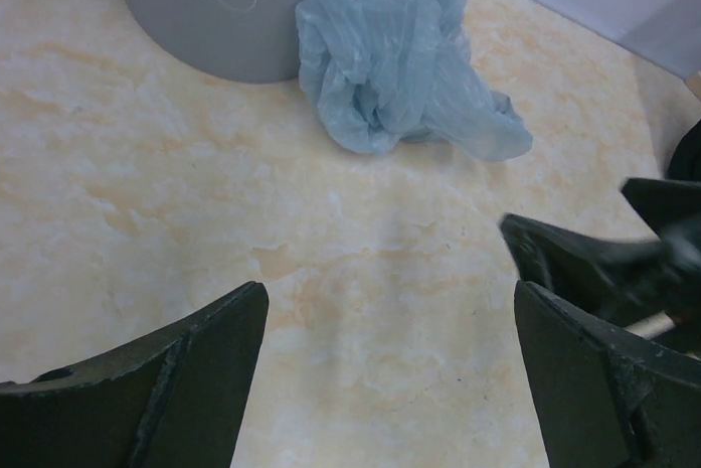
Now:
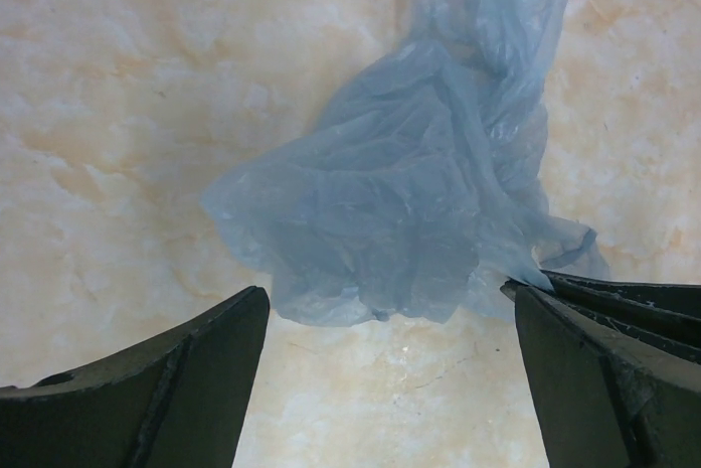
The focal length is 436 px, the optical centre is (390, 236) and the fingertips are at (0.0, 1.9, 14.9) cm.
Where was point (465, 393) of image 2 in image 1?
[434, 418]
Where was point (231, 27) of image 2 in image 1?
[247, 126]
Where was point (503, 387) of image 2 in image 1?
[467, 415]
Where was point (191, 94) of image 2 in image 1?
[215, 166]
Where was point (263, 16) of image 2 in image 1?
[269, 121]
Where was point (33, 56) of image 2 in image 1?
[105, 135]
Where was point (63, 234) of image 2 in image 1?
[103, 260]
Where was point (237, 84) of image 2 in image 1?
[249, 162]
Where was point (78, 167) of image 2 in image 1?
[124, 211]
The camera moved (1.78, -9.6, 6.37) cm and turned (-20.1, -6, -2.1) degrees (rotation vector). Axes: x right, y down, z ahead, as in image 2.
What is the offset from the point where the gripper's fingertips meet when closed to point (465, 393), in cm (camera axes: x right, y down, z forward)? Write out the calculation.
Match in image 1: (434, 418)
Lens distortion: small
Corrected for the turn = (434, 418) rotated by (20.1, 6, 2.1) degrees = (472, 259)
Shift in y = 259 - 393 = -134 px
Pixels from centre = 259 - 236 = 23 px
Depth = (focal length · move down - pixels from centre · move ahead) / shift = (436 · (-9.6) - 23 · 6.37) / (-134) = (-4185.6 - 146.51) / (-134) = -4332.11 / (-134) = 32.3 cm
Right of the camera = (x - centre x) · depth / focal length = (465 - 390) · 32.3 / 436 = 5.6 cm
Down from the camera = (y - centre y) · depth / focal length = (393 - 236) · 32.3 / 436 = 11.6 cm
From the fingertips = (right, down, depth) - fingertips = (5.6, 11.6, 32.3) - (0.0, 1.9, 14.9) = (5.6, 9.7, 17.4) cm
Between the fingers? no
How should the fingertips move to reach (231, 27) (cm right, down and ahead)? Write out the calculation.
Match in image 1: (247, 126)
Lens distortion: small
Corrected for the turn = (247, 126) rotated by (20.1, 6, 2.1) degrees = (284, -60)
Shift in y = -60 - 27 = -87 px
Pixels from centre = -60 - 236 = -296 px
Depth = (focal length · move down - pixels from centre · move ahead) / shift = (436 · (-9.6) - (-296) · 6.37) / (-87) = (-4185.6 - (-1885.52)) / (-87) = -2300.08 / (-87) = 26.4 cm
Right of the camera ≈ -9.7 cm
Down from the camera ≈ -12.8 cm
From the fingertips = (right, down, depth) - fingertips = (-9.7, -12.8, 26.4) - (0.0, 1.9, 14.9) = (-9.7, -14.7, 11.5) cm
Between the fingers? no
